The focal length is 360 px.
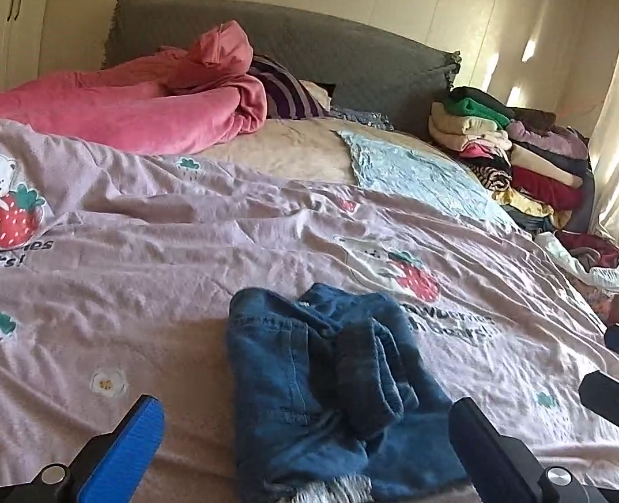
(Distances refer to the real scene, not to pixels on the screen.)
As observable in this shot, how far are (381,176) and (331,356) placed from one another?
78.1cm

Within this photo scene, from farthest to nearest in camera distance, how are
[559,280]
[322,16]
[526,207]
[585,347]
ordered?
[322,16], [526,207], [559,280], [585,347]

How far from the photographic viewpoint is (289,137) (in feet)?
3.791

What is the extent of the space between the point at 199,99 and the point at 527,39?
2410mm

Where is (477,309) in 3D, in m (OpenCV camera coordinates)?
(0.243, 0.078, 0.466)

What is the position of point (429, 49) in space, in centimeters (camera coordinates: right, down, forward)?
(74.5, -130.2, 189.0)

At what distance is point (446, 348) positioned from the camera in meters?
0.368

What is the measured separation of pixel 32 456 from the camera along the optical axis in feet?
0.515

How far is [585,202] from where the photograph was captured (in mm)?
1525

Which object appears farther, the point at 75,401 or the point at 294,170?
the point at 294,170

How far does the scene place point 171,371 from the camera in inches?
10.55

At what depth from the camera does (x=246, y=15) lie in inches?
68.00

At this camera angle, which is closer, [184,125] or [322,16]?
[184,125]

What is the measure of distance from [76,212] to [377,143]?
121.1 centimetres

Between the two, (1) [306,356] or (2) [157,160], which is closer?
(1) [306,356]

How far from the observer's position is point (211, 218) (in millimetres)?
474

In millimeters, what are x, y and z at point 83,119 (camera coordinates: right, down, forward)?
(-429, -272, 549)

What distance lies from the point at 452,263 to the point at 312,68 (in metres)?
1.722

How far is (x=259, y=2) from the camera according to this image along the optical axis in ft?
6.003

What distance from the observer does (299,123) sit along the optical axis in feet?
4.713

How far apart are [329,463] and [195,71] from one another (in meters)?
1.220

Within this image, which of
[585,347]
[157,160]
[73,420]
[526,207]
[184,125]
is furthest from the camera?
[526,207]

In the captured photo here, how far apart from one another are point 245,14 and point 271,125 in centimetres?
106.2
